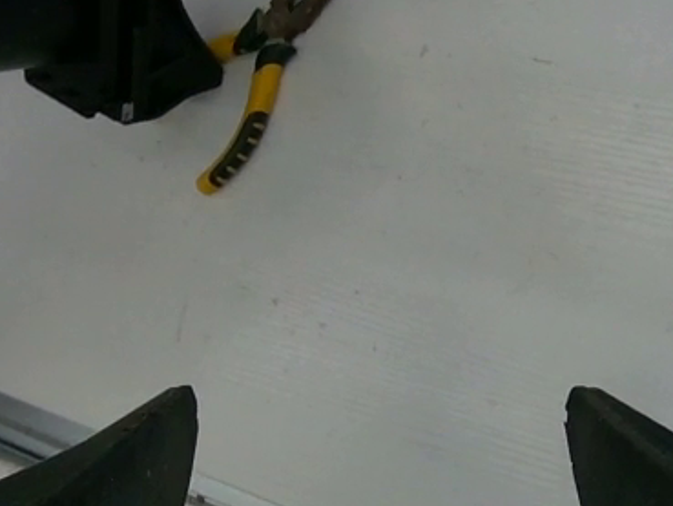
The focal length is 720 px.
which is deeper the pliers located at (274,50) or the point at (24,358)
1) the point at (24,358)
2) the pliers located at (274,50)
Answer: 1) the point at (24,358)
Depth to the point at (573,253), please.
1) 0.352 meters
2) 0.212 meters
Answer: 1) 0.352 meters
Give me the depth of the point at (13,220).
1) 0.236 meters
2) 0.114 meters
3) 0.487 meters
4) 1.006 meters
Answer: 3) 0.487 meters
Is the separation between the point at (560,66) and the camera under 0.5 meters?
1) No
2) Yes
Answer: 2) Yes
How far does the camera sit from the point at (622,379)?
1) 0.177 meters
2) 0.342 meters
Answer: 2) 0.342 meters
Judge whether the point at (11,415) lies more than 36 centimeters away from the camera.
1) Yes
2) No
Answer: 1) Yes
